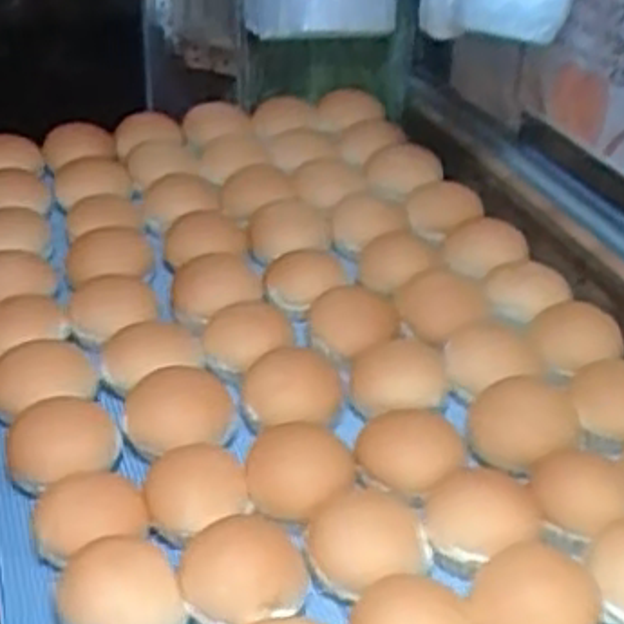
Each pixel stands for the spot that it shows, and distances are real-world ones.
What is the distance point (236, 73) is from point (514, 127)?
1.373ft

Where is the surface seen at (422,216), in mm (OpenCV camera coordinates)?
(126, -109, 1178)

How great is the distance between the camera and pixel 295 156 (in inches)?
49.70

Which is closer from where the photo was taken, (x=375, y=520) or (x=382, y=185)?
(x=375, y=520)

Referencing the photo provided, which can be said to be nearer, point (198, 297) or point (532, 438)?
point (532, 438)

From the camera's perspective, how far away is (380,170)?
4.108ft

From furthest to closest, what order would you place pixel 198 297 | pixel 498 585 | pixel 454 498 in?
pixel 198 297, pixel 454 498, pixel 498 585

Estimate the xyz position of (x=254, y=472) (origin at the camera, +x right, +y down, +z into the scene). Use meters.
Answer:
(-0.048, 0.132, 0.848)

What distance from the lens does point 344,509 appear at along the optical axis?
2.557 ft

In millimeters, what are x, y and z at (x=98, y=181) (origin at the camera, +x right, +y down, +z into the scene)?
(-250, -153, 1204)

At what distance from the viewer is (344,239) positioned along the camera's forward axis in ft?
3.793

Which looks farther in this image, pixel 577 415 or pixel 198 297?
pixel 198 297

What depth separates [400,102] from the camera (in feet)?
4.438

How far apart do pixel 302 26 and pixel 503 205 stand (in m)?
0.346

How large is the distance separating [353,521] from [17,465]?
275mm

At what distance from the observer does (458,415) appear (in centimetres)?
94.2

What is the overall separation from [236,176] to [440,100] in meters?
0.282

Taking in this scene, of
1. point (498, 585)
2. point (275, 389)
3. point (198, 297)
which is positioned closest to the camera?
point (498, 585)

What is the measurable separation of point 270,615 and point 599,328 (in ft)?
1.509

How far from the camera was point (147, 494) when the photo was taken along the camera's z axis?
2.663 ft

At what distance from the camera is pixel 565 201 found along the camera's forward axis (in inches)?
44.74

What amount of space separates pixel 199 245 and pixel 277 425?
1.048 feet

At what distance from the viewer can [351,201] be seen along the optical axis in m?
1.188
